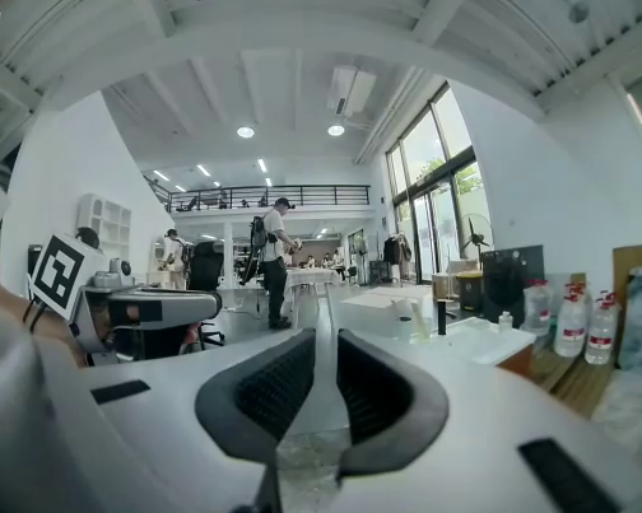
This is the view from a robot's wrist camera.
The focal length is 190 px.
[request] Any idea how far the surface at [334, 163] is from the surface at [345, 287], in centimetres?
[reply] 452 cm.
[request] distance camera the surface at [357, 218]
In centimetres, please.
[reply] 685 cm.
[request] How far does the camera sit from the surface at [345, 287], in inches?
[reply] 231 in.
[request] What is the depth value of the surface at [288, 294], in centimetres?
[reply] 229 cm.
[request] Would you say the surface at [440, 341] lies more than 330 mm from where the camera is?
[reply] Yes.
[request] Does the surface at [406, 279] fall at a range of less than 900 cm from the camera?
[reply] Yes.
